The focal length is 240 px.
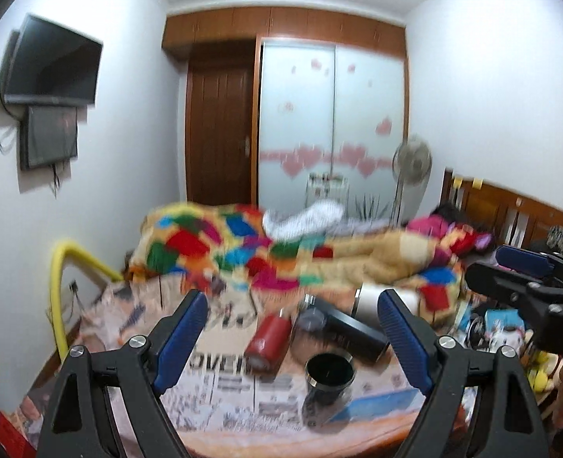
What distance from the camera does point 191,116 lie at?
259.0 centimetres

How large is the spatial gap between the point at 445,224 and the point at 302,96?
1.667m

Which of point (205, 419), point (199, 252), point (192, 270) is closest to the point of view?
point (205, 419)

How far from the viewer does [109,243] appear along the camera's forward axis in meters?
1.398

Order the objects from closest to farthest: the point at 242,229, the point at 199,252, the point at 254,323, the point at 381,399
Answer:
the point at 381,399, the point at 254,323, the point at 199,252, the point at 242,229

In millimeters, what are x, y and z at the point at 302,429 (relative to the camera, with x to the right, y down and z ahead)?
(27, 305, 270)

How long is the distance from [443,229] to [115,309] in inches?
65.77

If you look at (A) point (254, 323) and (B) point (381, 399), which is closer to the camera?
(B) point (381, 399)

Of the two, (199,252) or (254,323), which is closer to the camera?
(254,323)

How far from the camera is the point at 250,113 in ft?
8.544

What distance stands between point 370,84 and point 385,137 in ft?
1.863

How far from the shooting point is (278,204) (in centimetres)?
236.7

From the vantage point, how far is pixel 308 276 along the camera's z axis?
0.837 meters

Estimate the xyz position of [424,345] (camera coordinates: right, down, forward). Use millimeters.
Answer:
(50, 42, 67)

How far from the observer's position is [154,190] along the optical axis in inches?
85.35

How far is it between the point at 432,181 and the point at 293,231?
1.475 m

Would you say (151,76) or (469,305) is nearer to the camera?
(469,305)

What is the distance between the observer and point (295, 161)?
223.8 centimetres

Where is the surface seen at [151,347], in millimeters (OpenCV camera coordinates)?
(-47, 42, 70)

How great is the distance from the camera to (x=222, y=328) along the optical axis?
485mm

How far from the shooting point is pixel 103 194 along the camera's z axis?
1.317 metres

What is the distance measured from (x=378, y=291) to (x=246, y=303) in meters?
0.384

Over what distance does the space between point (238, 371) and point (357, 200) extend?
2206mm
